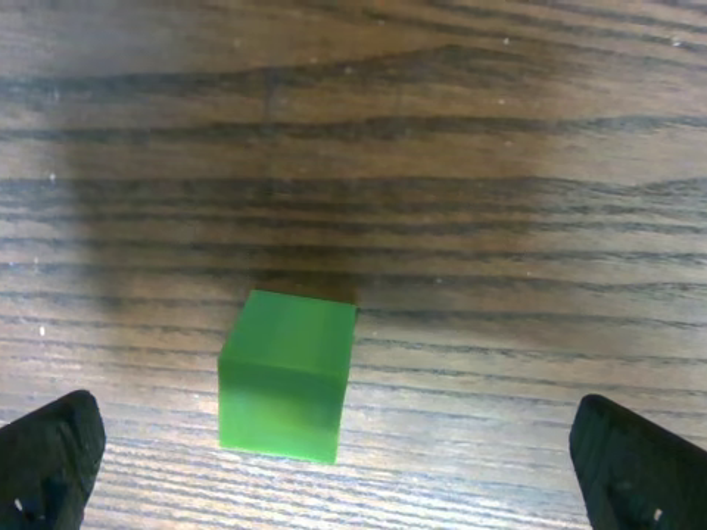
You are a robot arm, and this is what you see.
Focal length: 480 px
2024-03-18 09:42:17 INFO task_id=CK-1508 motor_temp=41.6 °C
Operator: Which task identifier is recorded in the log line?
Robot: The recorded task identifier is CK-1508.
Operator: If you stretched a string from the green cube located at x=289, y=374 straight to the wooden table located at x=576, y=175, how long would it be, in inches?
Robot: It's about 2.7 inches.
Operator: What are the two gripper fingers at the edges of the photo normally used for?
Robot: Grasping and holding objects
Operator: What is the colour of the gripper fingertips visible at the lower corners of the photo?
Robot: Black
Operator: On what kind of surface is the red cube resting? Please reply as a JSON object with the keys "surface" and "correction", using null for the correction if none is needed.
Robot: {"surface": "wood-grain surface", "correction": "The cube is green, not red."}
